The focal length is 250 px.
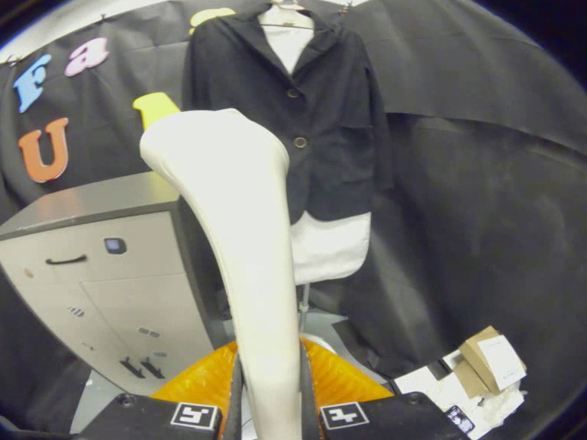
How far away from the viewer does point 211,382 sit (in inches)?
3.09

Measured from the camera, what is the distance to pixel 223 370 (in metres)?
0.089

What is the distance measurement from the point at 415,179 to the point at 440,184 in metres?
0.062

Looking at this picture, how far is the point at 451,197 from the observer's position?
40.3cm

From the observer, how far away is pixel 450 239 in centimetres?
42.2

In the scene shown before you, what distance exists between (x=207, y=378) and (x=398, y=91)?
1.885 ft

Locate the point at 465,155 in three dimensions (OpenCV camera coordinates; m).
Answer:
(0.310, -0.142, 0.347)

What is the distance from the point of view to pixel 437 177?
0.421 meters

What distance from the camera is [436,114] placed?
36.1 centimetres

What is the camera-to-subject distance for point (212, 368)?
90 millimetres

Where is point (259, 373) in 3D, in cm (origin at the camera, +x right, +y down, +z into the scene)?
(-1.4, 8.1, 9.1)

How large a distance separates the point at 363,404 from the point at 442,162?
18.73 inches

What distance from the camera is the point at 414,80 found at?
0.367 m
